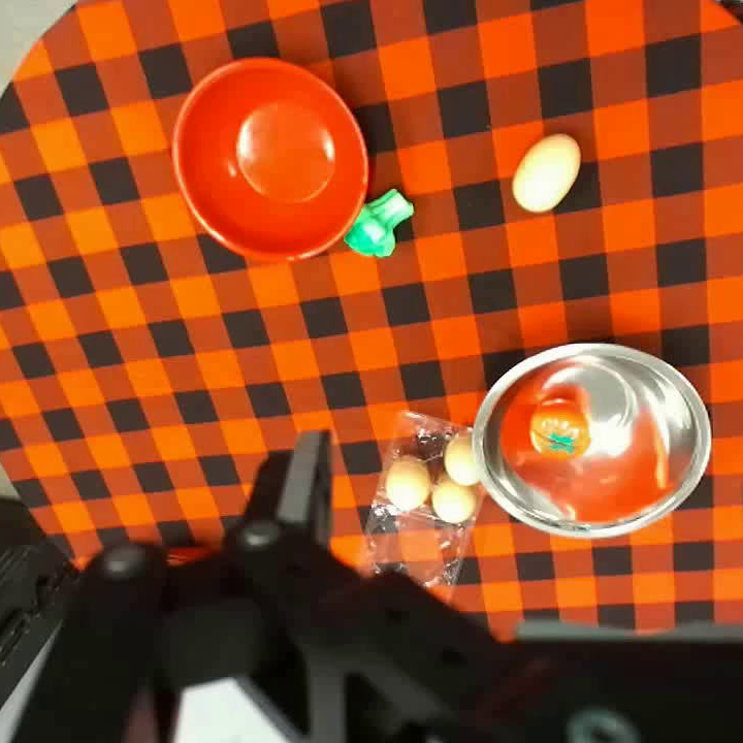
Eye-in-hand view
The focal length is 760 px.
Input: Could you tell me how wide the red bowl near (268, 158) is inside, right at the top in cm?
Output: 14.7 cm.
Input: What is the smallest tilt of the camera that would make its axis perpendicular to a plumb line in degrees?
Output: 60°.
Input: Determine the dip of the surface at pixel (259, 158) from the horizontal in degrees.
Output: 3°.
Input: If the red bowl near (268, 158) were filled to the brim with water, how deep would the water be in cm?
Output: 5.2 cm.
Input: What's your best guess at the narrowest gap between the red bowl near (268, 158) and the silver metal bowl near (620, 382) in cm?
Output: 18.5 cm.
